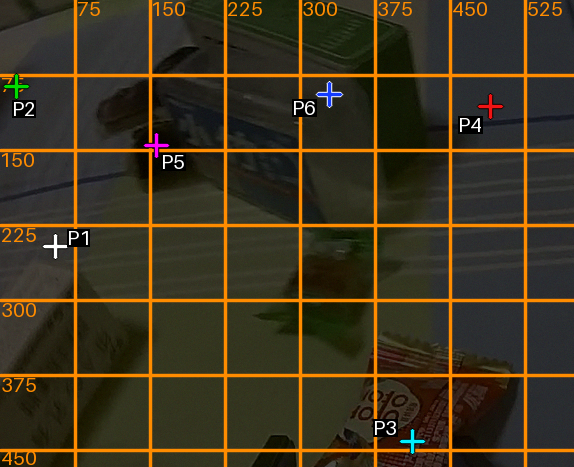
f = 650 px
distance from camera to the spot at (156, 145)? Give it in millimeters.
around 288 mm
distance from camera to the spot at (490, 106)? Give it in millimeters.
around 273 mm
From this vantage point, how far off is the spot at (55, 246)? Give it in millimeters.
around 293 mm
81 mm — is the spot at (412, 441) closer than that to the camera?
no
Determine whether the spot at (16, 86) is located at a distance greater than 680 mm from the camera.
no
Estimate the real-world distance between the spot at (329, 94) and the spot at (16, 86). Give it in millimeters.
around 296 mm
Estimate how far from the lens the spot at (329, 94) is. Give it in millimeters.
around 218 mm
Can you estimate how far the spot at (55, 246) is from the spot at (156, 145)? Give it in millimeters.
around 66 mm
